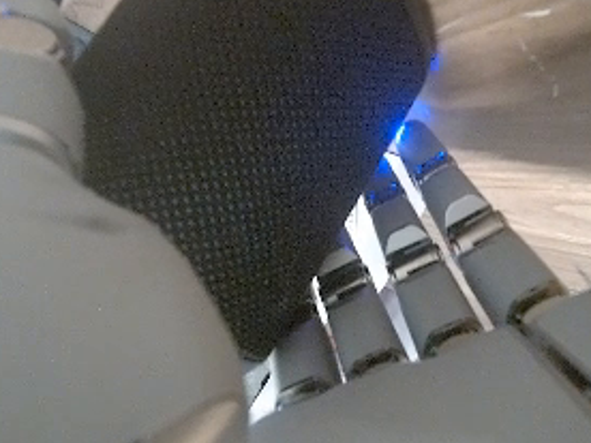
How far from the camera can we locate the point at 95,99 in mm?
92

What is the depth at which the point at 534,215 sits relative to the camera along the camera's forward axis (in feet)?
0.618

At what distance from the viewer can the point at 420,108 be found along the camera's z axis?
166mm

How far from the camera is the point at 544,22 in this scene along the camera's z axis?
0.099m

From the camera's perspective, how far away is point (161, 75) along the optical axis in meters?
0.093

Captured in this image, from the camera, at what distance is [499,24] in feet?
0.354

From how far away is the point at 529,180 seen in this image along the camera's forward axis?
166 millimetres

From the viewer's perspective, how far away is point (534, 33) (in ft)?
0.340
